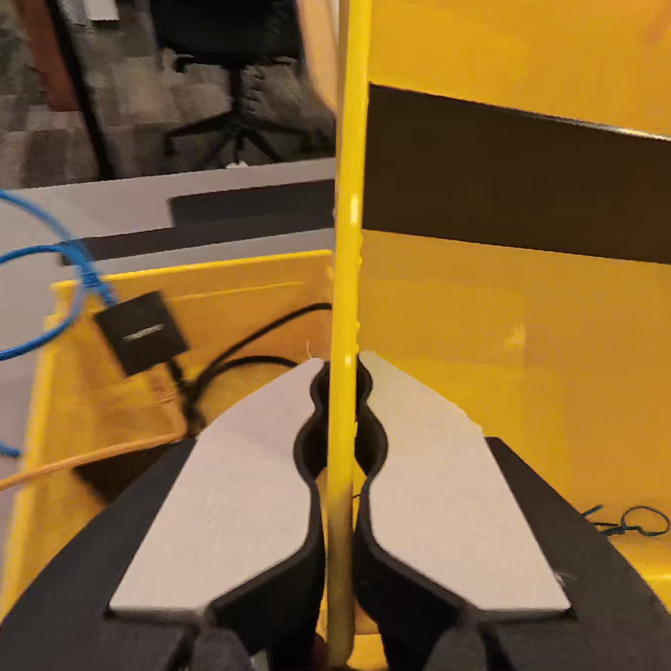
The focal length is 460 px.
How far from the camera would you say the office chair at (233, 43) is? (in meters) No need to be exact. 1.66 meters
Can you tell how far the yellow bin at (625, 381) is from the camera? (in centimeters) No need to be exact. 21 centimeters
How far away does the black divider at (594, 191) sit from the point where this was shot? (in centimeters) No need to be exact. 18 centimeters
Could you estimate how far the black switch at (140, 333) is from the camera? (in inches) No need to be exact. 14 inches
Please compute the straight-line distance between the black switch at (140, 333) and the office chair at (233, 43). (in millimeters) 1619 millimeters
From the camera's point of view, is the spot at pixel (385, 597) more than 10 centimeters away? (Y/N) N
